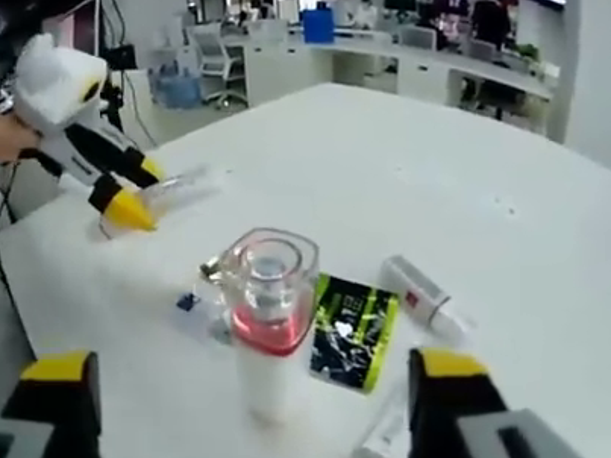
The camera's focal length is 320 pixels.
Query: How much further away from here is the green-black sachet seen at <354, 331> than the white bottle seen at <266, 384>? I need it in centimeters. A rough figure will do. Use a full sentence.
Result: The camera's distance to the green-black sachet seen at <354, 331> is greater than its distance to the white bottle seen at <266, 384> by 12 cm.
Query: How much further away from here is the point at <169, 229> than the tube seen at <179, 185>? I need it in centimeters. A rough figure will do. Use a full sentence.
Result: The camera's distance to the point at <169, 229> is greater than its distance to the tube seen at <179, 185> by 15 cm.
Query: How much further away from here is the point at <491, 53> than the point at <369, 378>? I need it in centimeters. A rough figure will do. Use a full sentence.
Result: The camera's distance to the point at <491, 53> is greater than its distance to the point at <369, 378> by 239 cm.
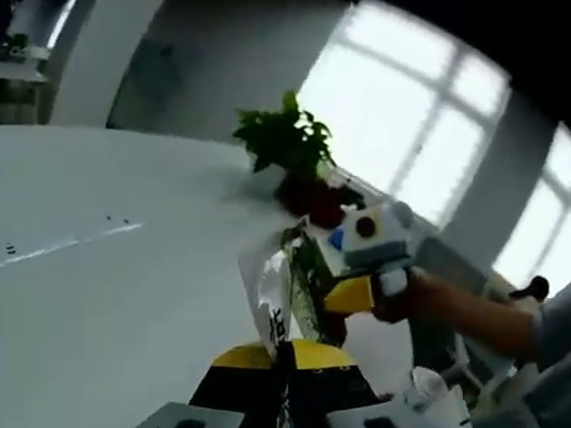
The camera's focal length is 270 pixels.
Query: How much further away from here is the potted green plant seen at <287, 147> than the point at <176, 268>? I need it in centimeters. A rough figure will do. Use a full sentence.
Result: The camera's distance to the potted green plant seen at <287, 147> is greater than its distance to the point at <176, 268> by 49 cm.
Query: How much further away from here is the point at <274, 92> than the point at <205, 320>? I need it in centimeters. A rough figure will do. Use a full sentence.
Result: The camera's distance to the point at <274, 92> is greater than its distance to the point at <205, 320> by 190 cm.
